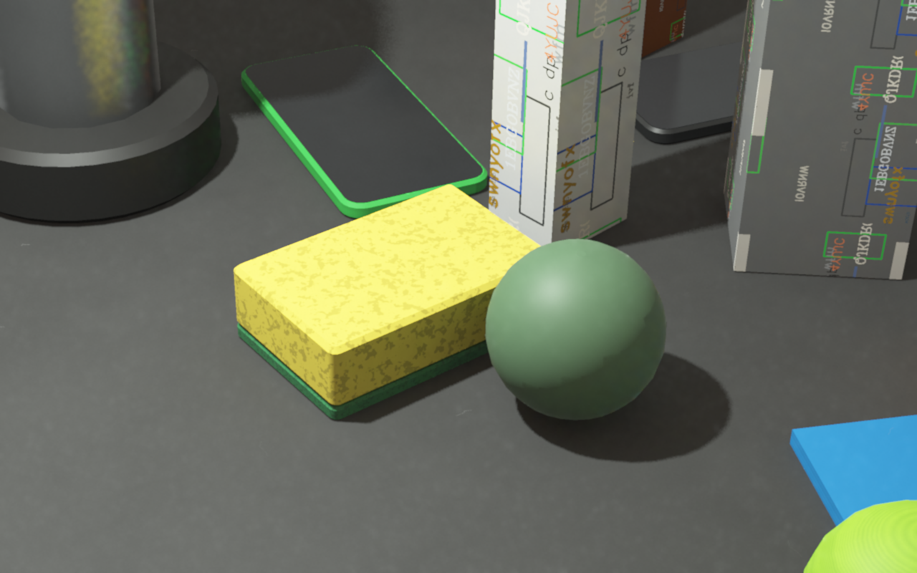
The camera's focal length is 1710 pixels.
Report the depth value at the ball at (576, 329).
23.6 inches.
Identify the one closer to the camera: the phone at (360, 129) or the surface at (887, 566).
The surface at (887, 566).
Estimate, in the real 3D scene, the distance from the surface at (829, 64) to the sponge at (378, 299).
7.8 inches.
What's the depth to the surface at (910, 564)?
19.3 inches.
